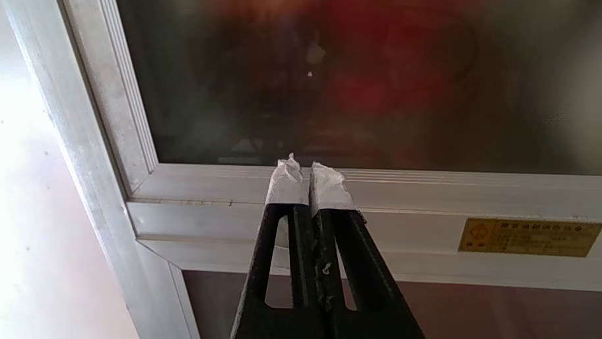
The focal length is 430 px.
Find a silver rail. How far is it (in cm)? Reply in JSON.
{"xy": [440, 185], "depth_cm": 31.3}
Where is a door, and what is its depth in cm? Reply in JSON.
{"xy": [375, 53], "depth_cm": 27.5}
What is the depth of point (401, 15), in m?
0.261
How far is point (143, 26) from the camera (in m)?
0.274
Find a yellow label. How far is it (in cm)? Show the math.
Location: (529, 236)
Opposite edges: (462, 234), (595, 240)
Apparent span = sqrt((595 - 462)^2 + (240 - 234)^2) = 133 px
Real span: about 9.4 cm
Distance from the camera = focal length * real span / apparent span = 430 * 9.4 / 133 = 30.4 cm
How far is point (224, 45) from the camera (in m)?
0.279
